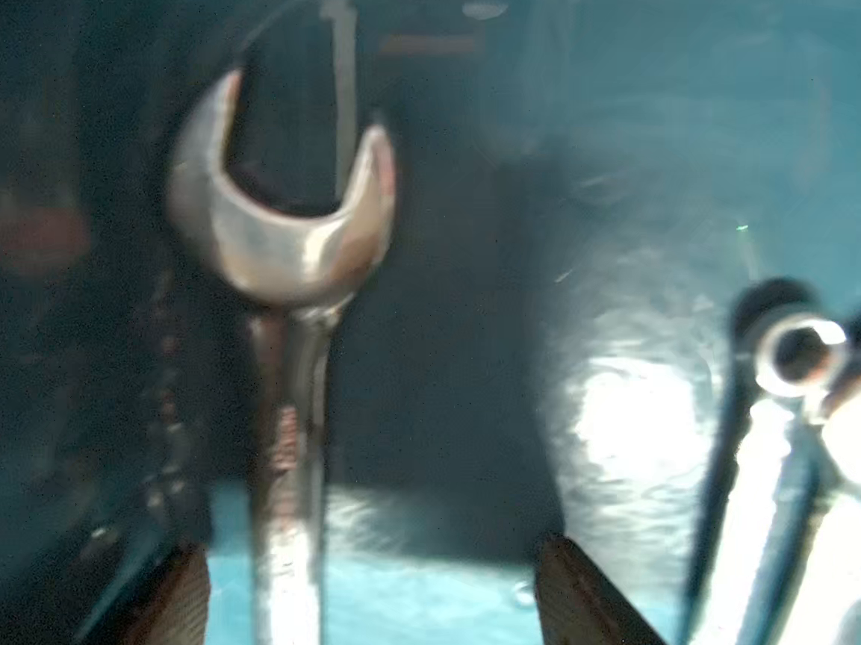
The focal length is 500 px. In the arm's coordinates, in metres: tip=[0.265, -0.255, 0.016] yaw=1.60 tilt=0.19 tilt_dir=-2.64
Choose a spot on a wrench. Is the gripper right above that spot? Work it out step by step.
Wrench: at (290, 301)
Where the gripper would land: (374, 556)
Error right in the picture ≈ -0.014 m
Error up in the picture ≈ 0.049 m
Picture right, in the arm's axes = (cos(yaw), sin(yaw)) = (cos(1.60), sin(1.60)) = (-0.029, 1.000)
Picture up, in the arm's axes = (-sin(yaw), cos(yaw)) = (-1.000, -0.029)
Move = error right × picture right + error up × picture up = -0.014 × (-0.029, 1.000) + 0.049 × (-1.000, -0.029) = (-0.049, -0.015) m
Target = tip + move = (0.265, -0.255) + (-0.049, -0.015) = (0.216, -0.270) m
Distance to move = √((-0.049)² + (-0.015)²) = 0.051 m
Lined up (within 0.02 m)? 0.051 ≥ 0.02, so no
